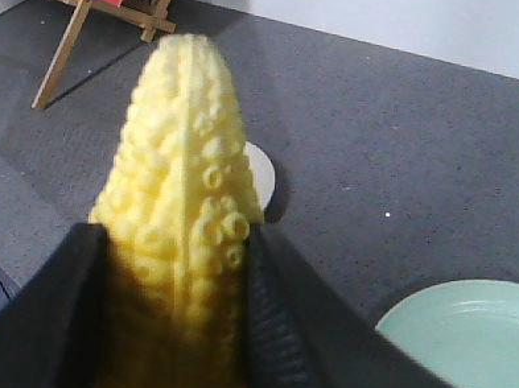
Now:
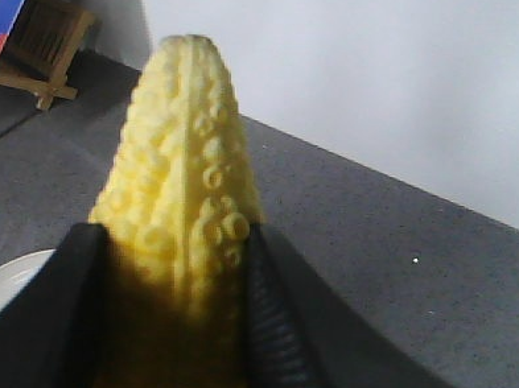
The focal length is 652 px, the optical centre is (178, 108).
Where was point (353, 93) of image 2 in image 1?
[462, 0]
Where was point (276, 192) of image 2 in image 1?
[388, 94]
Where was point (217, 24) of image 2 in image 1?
out of view
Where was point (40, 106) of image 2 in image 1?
[144, 37]
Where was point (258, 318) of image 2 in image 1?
on the gripper
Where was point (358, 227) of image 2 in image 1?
[471, 115]
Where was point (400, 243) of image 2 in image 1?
[512, 124]
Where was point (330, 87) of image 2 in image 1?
out of view
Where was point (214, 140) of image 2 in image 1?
moved
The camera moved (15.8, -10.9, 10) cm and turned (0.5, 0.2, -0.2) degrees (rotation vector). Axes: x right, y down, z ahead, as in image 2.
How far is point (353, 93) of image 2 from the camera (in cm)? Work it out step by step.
Match in image 1: (462, 0)
Lens distortion: small
Corrected for the turn = (462, 0) rotated by (-0.5, -0.2, 0.2) degrees = (459, 7)
Disparity in x = 459 - 353 = 106 px
Pixels from centre = 459 - 178 = 281 px
Depth = (focal length * move right - pixels from centre * move ahead) / disparity = (652 * 15.8 - 281 * 10) / 106 = (10301.6 - 2810) / 106 = 7491.6 / 106 = 70.7 cm
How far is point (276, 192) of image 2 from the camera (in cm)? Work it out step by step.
Match in image 1: (388, 94)
Lens distortion: small
Corrected for the turn = (388, 94) rotated by (-0.5, -0.2, 0.2) degrees = (385, 100)
Disparity in x = 385 - 276 = 109 px
Pixels from centre = 385 - 178 = 207 px
Depth = (focal length * move right - pixels from centre * move ahead) / disparity = (652 * 15.8 - 207 * 10) / 109 = (10301.6 - 2070) / 109 = 8231.6 / 109 = 75.5 cm
